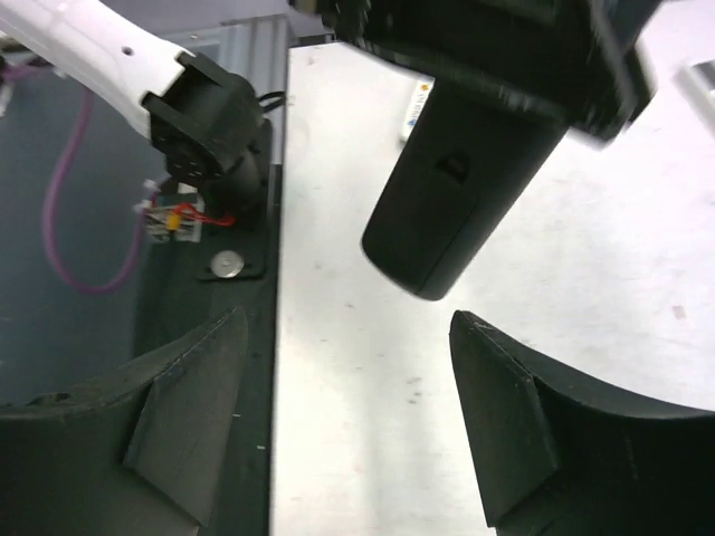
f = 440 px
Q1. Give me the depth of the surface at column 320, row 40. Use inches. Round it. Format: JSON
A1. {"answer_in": 23}

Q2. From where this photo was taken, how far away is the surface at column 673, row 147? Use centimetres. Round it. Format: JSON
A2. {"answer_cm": 44}

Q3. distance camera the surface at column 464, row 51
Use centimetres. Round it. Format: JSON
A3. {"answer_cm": 13}

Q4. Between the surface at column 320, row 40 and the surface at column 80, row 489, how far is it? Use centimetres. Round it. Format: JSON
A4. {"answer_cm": 63}

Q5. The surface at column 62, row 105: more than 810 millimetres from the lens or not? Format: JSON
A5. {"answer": false}

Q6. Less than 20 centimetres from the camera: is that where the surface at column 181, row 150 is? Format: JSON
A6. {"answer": false}

